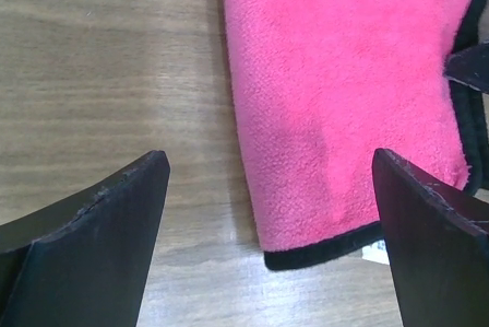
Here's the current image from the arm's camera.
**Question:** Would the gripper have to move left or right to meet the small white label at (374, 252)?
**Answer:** right

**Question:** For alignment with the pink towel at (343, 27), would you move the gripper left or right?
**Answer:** right

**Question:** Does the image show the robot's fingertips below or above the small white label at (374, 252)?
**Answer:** above

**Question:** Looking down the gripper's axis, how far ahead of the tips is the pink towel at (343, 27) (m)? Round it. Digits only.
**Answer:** 0.09

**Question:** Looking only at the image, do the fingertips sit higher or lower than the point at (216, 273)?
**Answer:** higher

